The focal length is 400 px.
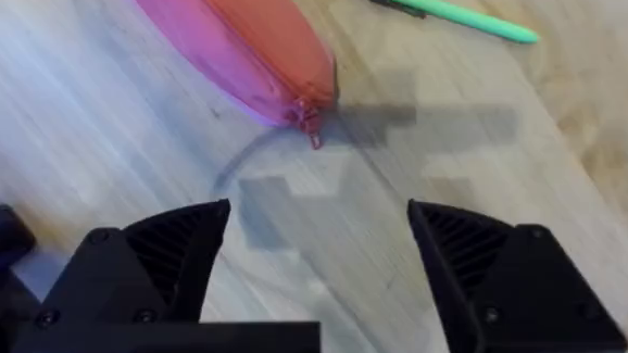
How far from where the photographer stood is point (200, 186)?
1.095ft

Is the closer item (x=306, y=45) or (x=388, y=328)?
(x=306, y=45)

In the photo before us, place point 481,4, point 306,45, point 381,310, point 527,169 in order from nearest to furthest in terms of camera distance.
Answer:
point 306,45 → point 481,4 → point 527,169 → point 381,310

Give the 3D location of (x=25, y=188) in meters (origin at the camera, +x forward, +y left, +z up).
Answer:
(0.343, 0.248, -0.010)

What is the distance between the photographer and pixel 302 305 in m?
0.351

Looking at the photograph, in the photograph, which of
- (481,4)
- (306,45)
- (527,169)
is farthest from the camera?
(527,169)

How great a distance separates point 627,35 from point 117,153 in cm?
40.7

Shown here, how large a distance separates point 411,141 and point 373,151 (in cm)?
3.1

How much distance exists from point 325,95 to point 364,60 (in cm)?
6.6

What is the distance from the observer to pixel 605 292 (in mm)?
330

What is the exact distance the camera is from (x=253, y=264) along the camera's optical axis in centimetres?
34.5

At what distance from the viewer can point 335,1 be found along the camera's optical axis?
11.79 inches

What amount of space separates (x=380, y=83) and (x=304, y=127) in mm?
80

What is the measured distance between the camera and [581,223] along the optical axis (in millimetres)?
320

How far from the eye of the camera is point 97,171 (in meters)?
0.336

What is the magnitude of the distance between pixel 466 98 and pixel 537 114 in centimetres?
5.6

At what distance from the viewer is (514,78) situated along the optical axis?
0.993 feet

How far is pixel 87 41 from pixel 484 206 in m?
0.344

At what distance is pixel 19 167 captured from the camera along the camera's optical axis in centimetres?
33.9

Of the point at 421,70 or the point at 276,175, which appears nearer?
the point at 421,70

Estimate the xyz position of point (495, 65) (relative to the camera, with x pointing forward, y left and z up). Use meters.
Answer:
(0.302, -0.139, 0.085)

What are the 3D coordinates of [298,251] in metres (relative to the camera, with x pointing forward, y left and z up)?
(0.340, 0.013, -0.064)
